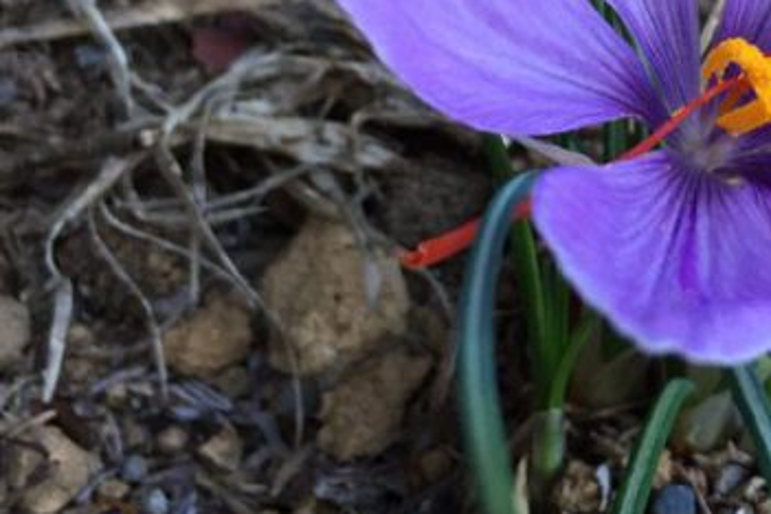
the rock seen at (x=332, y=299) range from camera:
23.2 centimeters
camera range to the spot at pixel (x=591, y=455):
22.1 centimeters
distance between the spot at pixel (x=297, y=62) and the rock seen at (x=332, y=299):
2.6 centimeters
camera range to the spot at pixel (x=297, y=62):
24.5 centimeters
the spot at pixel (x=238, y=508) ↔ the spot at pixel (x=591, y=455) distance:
3.2 centimeters
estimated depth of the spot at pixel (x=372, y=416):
22.8 centimeters
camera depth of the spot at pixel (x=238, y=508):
22.2 centimeters
